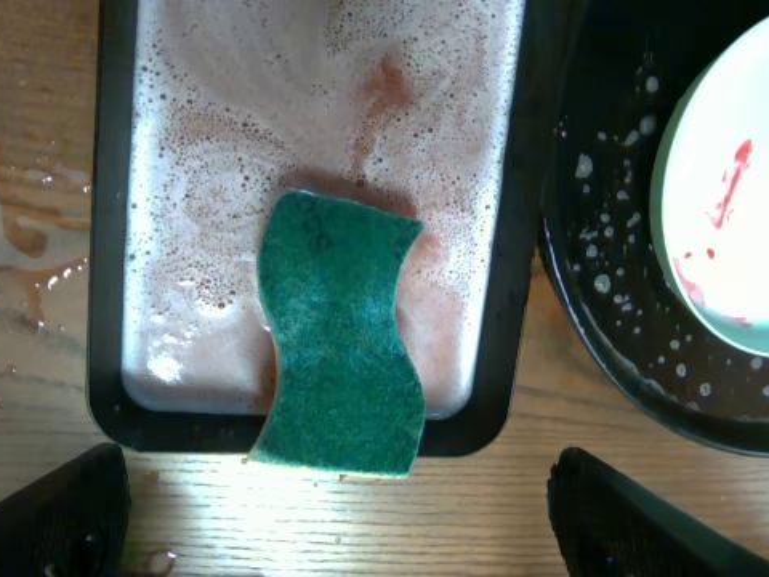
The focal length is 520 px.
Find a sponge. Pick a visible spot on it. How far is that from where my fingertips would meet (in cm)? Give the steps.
Where the fingertips would meet: pixel (336, 473), depth ≈ 9.5 cm
Sponge: pixel (340, 329), depth ≈ 23.0 cm
Forward = object depth − fingertip depth = 23.0 − 9.5 = 13.5 cm
Right of the fingertips ≈ 0.1 cm
Down from the fingertips ≈ -1.6 cm
Distance = √(forward² + right² + down²) = √(13.5² + 0.1² + (-1.6)²) = 13.6 cm
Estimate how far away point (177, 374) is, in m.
0.249
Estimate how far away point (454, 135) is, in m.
0.253
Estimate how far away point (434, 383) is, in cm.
26.9
